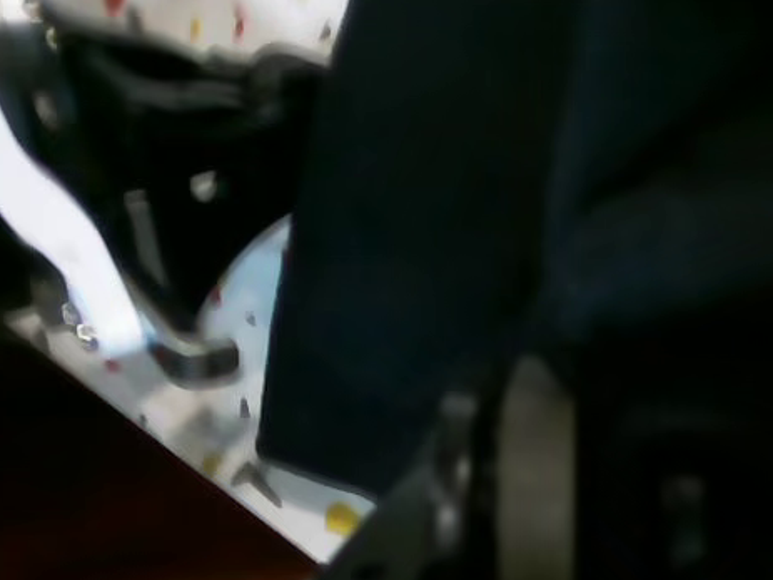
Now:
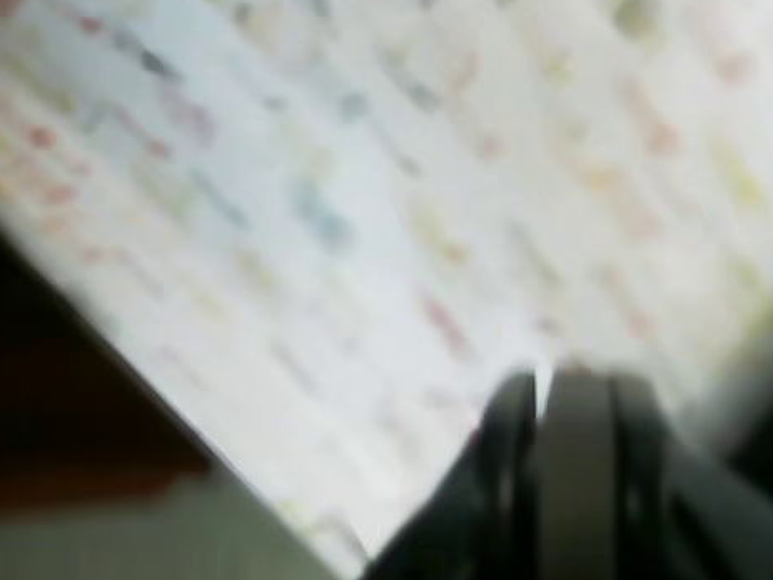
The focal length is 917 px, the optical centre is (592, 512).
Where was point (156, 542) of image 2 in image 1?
out of view
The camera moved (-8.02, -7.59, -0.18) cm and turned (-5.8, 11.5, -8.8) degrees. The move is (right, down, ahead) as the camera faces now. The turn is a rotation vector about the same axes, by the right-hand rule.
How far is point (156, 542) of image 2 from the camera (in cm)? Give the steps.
Match in image 1: out of view, so can't triangulate
Estimated depth ~ 122.1 cm
